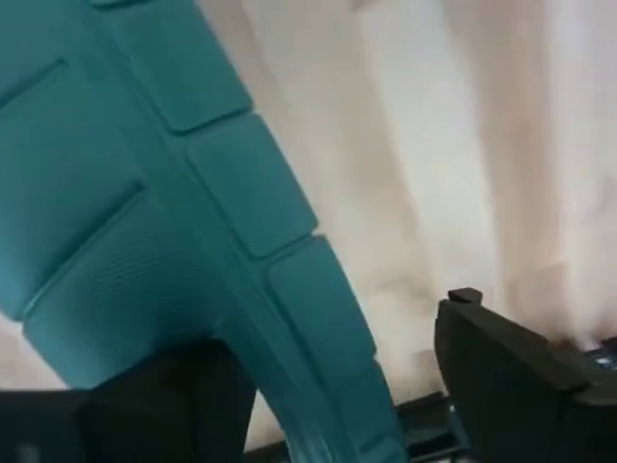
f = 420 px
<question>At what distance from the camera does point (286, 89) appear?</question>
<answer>196 mm</answer>
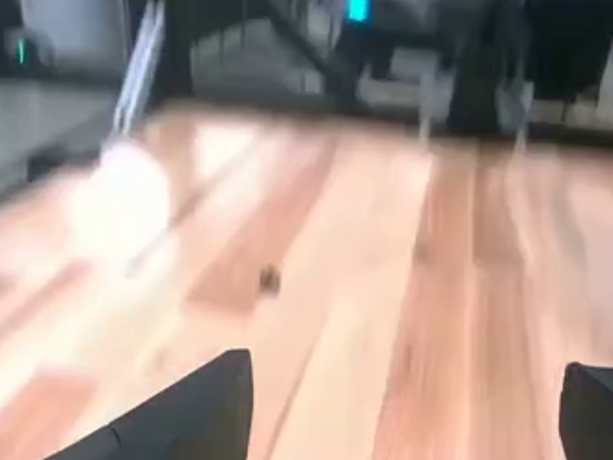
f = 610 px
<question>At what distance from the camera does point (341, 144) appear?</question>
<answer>768 mm</answer>
